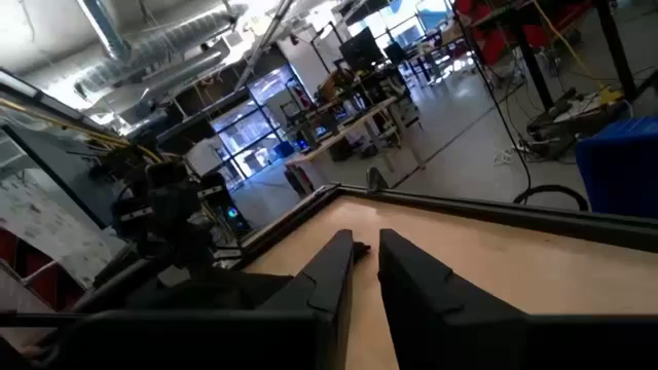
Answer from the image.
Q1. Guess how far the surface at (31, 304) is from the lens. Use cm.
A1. Around 158 cm.

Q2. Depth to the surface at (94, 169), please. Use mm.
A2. Looks like 1036 mm.

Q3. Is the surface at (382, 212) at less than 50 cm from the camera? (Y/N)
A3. N.

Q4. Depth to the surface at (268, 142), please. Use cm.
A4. Somewhere near 448 cm.

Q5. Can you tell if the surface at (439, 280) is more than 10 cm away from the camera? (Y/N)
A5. N.

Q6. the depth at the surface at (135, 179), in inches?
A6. Approximately 25 in.

